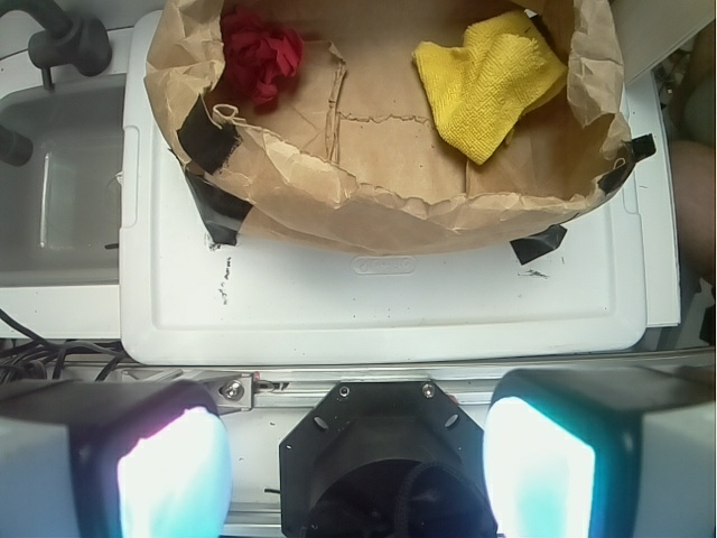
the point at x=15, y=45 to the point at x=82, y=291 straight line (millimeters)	258
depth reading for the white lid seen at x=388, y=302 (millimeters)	278
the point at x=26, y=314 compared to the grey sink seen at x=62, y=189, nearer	point at x=26, y=314
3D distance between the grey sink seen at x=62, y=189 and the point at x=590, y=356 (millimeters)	506
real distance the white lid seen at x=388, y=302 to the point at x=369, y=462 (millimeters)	117
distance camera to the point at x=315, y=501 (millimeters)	197
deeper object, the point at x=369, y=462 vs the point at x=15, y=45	point at x=15, y=45
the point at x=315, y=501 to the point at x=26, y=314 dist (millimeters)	296
